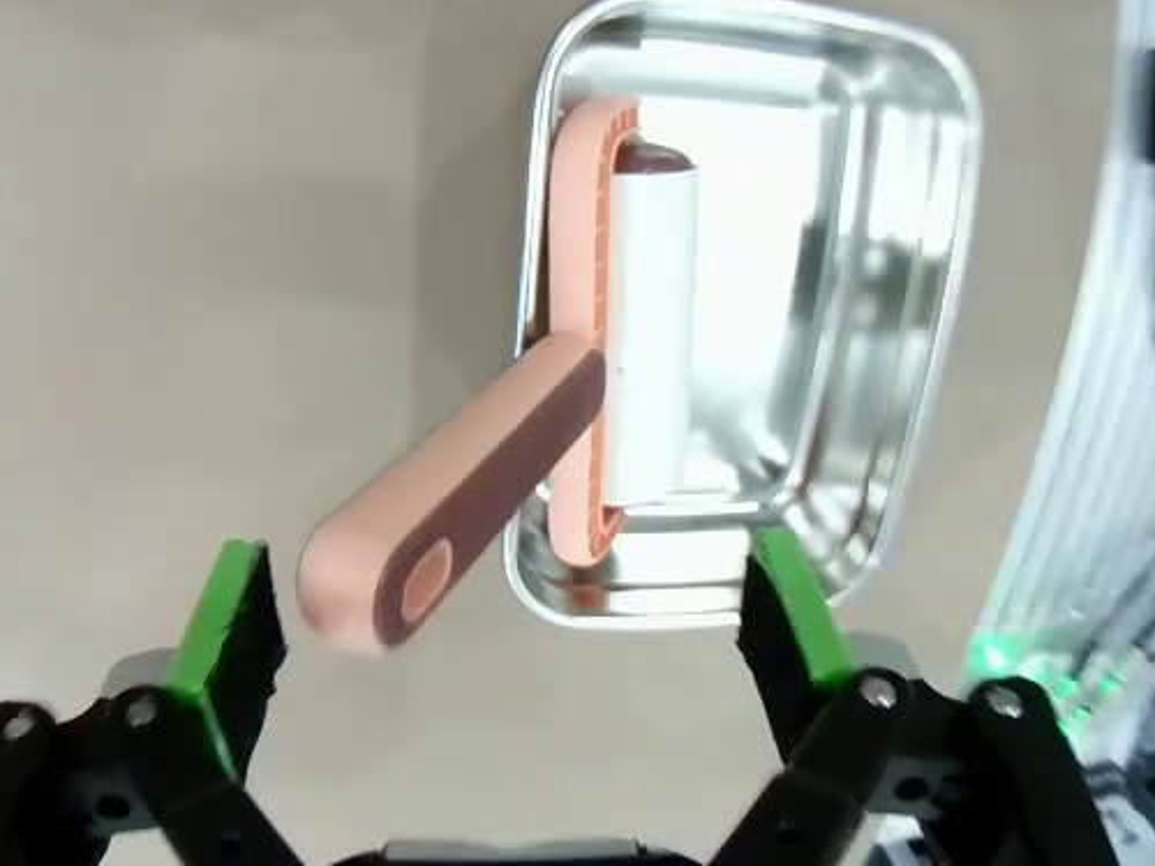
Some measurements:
Prompt: I'm curious how long the white cylinder is.
A. 10.2 centimetres
B. 6.1 centimetres
Response: A

Prompt: How far is the salmon-pink handle at (x=398, y=543) from where the picture was taken?
A. 13.4 centimetres
B. 28.3 centimetres
C. 6.4 centimetres
Response: A

